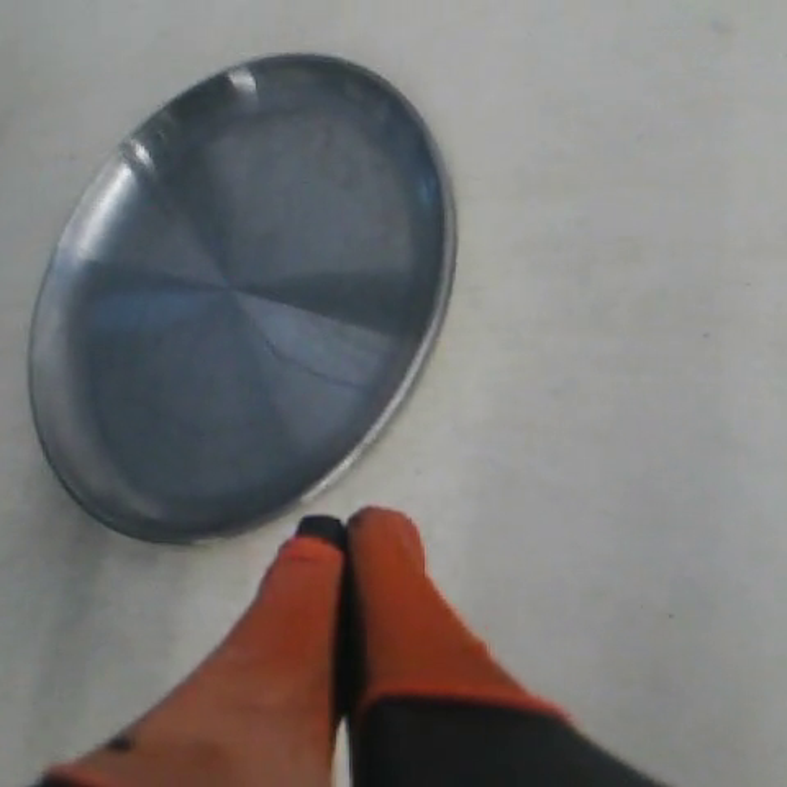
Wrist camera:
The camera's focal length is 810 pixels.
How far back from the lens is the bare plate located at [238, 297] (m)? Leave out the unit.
0.429
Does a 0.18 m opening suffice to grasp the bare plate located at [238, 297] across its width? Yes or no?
no
